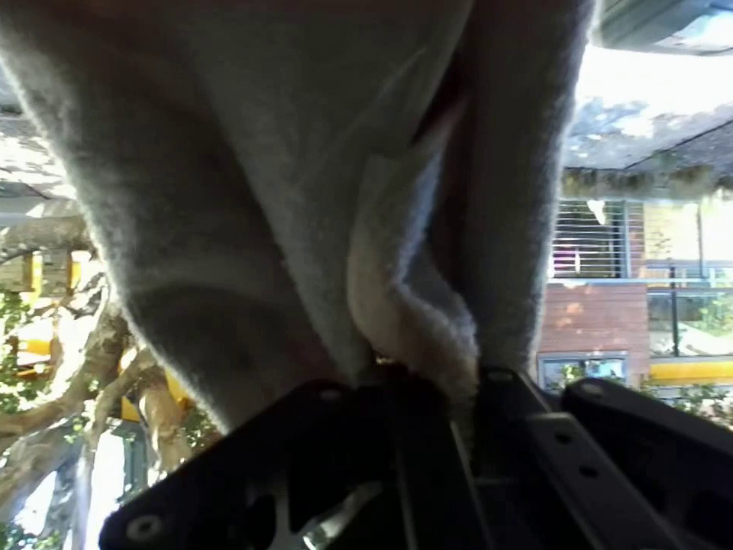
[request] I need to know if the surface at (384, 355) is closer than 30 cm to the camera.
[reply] Yes.
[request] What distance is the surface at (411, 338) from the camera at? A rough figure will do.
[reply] Around 13 cm.
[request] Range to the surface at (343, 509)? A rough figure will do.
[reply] Around 12 cm.
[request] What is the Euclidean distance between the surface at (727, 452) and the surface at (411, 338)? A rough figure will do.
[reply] Around 6 cm.
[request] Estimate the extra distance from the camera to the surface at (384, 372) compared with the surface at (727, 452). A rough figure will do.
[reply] Around 4 cm.
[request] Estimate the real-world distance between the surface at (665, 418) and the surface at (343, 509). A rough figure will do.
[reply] Around 7 cm.
